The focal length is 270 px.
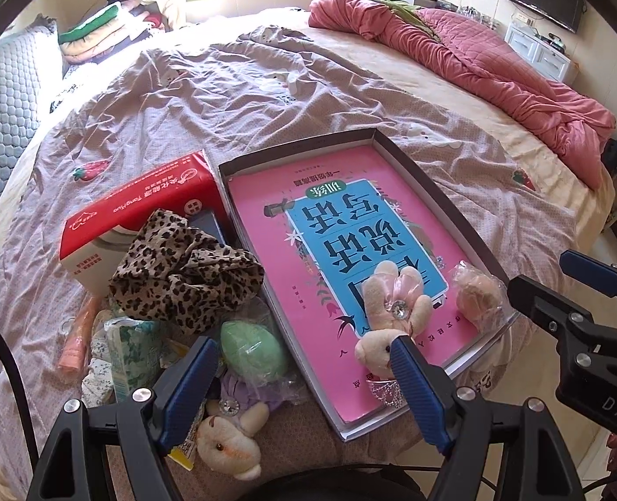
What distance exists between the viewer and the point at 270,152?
0.311 m

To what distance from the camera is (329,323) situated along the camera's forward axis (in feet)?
0.744

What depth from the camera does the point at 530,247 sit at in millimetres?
285

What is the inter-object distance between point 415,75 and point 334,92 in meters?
0.332

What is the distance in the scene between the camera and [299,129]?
363mm

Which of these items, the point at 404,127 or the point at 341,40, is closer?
the point at 404,127

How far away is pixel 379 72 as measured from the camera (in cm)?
57.4

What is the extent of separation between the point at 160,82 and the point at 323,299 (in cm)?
65.9

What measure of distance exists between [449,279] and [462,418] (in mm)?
223

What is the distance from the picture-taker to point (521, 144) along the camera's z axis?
440mm

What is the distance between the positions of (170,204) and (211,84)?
447 mm

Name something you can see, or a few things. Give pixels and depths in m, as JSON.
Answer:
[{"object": "dark tray", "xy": [426, 181], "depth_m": 0.299}, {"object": "leopard-print cloth", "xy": [186, 277], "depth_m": 0.175}, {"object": "bagged plush", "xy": [477, 294], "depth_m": 0.208}, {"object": "pink bow", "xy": [392, 307], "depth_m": 0.207}, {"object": "red tissue box", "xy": [138, 215], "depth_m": 0.199}, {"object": "small floral tissue pack", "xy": [127, 351], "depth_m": 0.153}]

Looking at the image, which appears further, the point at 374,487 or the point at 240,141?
the point at 240,141

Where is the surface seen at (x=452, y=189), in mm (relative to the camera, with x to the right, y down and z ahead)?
(198, -87, 329)

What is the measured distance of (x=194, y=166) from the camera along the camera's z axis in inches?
9.00

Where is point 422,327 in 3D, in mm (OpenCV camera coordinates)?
(93, 61, 198)

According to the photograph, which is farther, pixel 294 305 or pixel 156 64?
pixel 156 64

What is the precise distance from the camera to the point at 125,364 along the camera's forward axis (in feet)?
0.491
